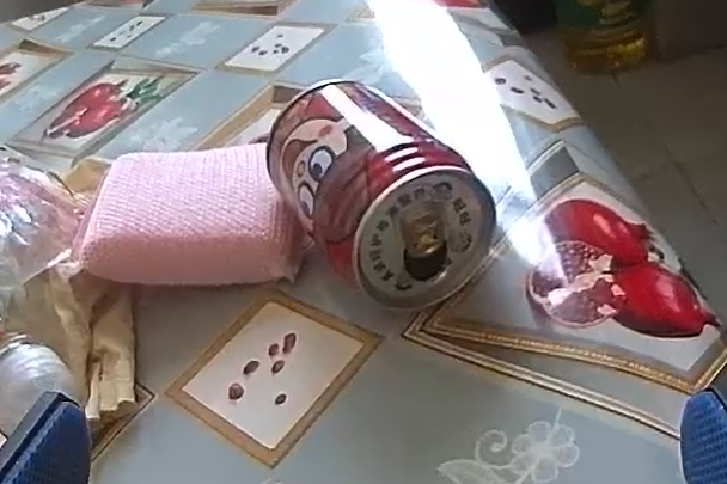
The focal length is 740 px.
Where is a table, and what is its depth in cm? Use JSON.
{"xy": [489, 442], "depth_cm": 23.1}
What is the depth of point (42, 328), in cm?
28.5
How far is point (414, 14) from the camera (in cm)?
48.9
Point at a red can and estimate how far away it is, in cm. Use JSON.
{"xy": [382, 191], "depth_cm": 24.9}
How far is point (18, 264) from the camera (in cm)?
28.6
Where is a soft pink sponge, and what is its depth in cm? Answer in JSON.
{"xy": [190, 215], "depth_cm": 32.1}
